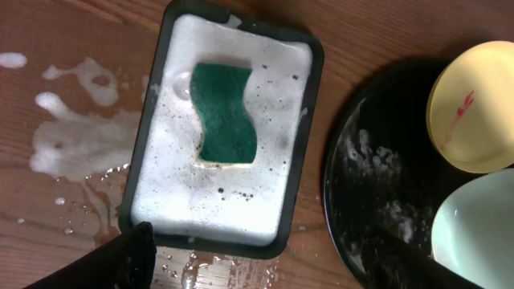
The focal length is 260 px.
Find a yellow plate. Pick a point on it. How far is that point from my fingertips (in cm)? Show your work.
Where the fingertips would meet: pixel (256, 237), depth ≈ 9.5 cm
Yellow plate: pixel (470, 107), depth ≈ 37.4 cm
Forward = object depth − fingertip depth = 37.4 − 9.5 = 27.9 cm
Right of the fingertips ≈ 30.7 cm
Down from the fingertips ≈ -8.7 cm
Total distance = √(forward² + right² + down²) = √(27.9² + 30.7² + (-8.7)²) = 42.4 cm
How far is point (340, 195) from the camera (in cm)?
35.0
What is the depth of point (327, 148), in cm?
35.5
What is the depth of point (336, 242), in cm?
34.7
